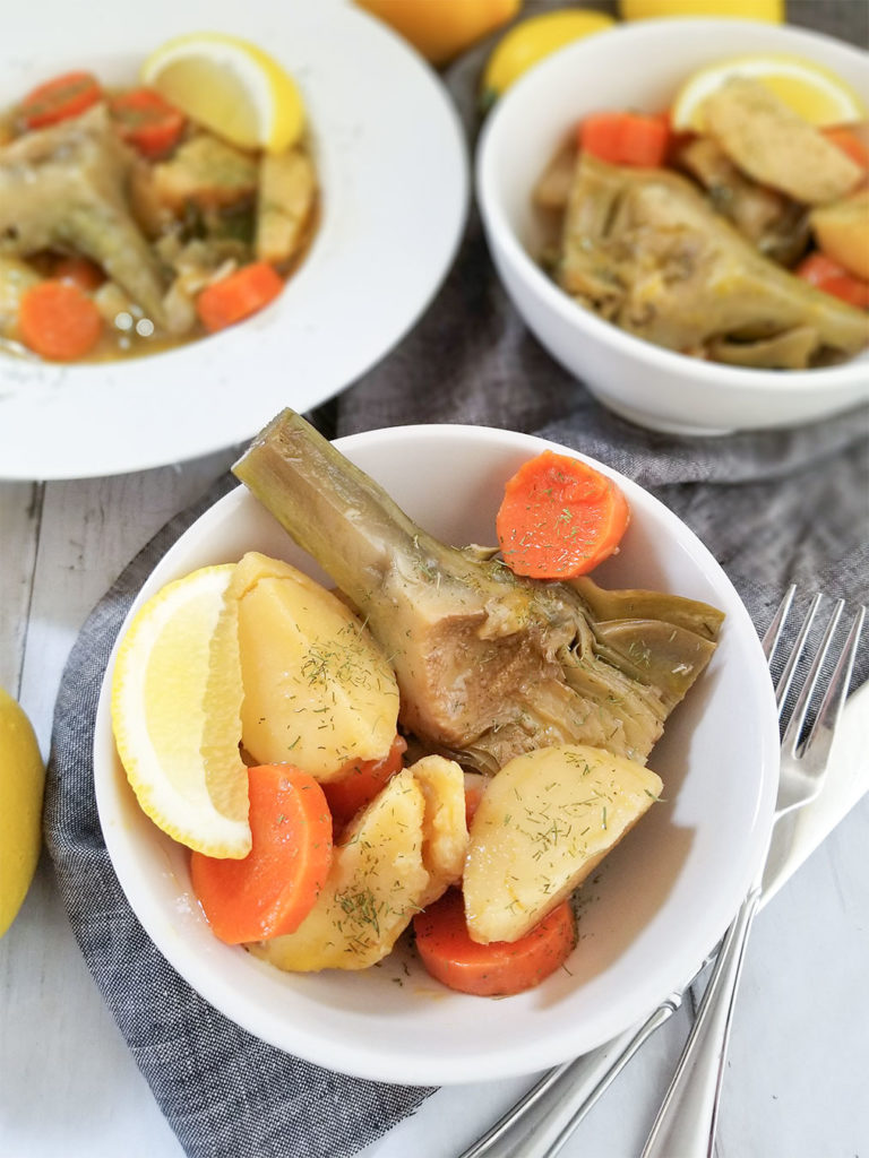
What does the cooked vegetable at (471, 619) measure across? 5.8 centimetres
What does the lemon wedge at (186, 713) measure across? 2.9 centimetres
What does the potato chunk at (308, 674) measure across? 3.3 centimetres
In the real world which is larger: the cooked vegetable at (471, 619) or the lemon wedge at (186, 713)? the cooked vegetable
